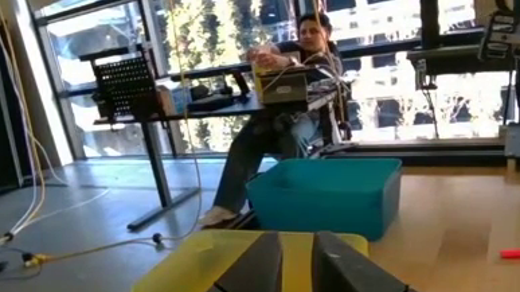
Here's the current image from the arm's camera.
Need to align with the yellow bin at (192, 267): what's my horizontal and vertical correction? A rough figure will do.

3 in to the left, 7 in down

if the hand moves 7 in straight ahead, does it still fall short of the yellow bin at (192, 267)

Yes

